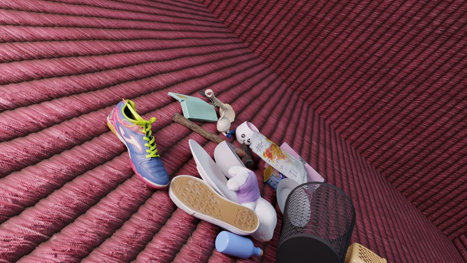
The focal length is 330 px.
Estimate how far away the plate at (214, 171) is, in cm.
92.9
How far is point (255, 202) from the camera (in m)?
0.861
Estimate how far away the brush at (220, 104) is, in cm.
126.6
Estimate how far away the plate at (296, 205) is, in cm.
117.3
